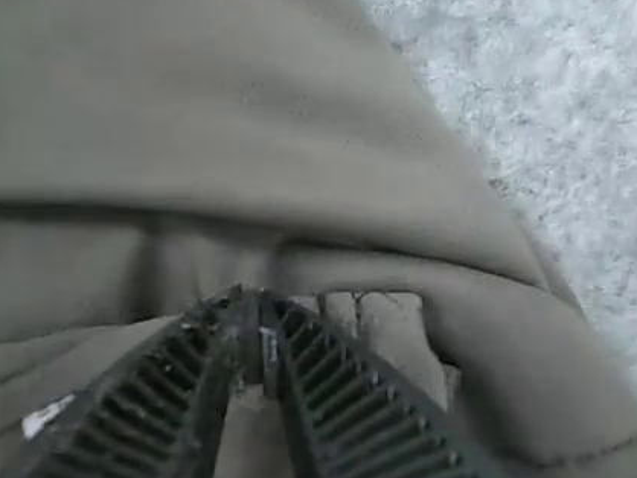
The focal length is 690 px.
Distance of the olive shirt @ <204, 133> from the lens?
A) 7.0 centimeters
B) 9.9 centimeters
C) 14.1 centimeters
C
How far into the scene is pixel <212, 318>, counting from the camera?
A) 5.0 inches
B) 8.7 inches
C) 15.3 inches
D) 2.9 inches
A
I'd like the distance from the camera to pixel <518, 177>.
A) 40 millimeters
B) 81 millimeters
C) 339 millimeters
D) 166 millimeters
D
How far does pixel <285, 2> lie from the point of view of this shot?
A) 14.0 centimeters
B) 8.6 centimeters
A
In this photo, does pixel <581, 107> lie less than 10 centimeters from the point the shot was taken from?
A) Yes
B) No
B
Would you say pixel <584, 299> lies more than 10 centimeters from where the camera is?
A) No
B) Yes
B
